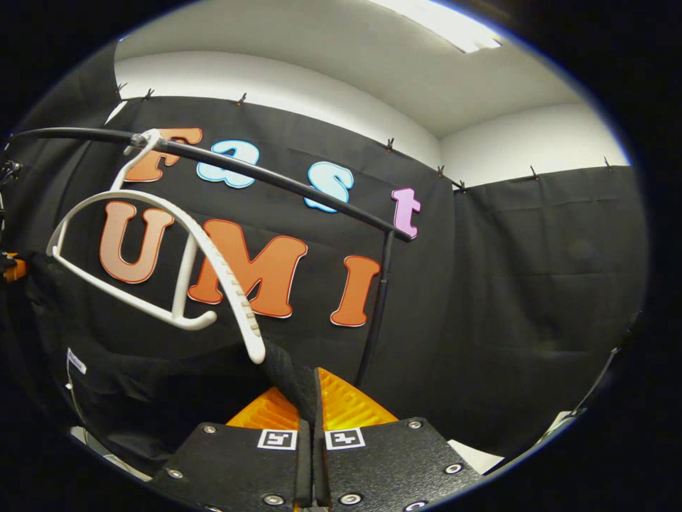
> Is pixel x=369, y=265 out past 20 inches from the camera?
Yes
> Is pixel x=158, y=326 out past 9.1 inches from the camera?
Yes
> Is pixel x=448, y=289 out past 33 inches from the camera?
Yes
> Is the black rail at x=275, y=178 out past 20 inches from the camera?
No
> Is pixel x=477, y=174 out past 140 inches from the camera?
No
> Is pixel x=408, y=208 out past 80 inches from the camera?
No
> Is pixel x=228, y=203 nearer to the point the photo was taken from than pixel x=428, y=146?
Yes
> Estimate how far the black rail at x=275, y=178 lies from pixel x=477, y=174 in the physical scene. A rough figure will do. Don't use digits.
Eighty-five inches
